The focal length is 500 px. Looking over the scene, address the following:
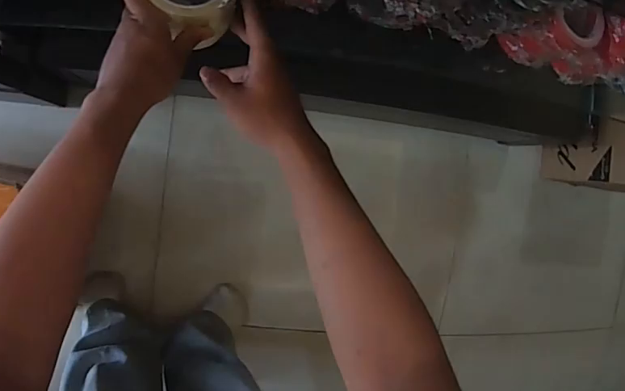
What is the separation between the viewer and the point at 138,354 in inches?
38.02

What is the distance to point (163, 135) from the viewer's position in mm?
1126

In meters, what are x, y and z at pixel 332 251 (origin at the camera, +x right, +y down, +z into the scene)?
(0.017, 0.046, 0.409)

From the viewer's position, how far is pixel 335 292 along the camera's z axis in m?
0.404

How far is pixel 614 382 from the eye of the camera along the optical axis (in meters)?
1.552

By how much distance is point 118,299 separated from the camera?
1.080 meters

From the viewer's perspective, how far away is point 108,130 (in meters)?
0.379

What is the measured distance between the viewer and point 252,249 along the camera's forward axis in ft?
3.944

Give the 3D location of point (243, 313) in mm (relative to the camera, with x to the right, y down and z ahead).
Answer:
(-163, 292, 1197)

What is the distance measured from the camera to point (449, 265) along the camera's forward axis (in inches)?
52.46

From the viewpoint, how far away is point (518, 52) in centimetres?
63.5

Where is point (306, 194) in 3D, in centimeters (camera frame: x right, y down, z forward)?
(-0.6, -0.1, 42.9)
